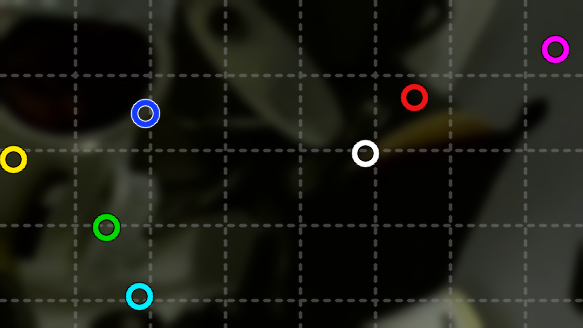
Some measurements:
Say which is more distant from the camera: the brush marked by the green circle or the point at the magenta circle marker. the point at the magenta circle marker
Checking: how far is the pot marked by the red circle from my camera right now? around 350 millimetres
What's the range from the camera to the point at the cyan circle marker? around 432 millimetres
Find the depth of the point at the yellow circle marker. around 324 millimetres
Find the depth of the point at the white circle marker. around 314 millimetres
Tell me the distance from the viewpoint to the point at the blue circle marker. around 299 millimetres
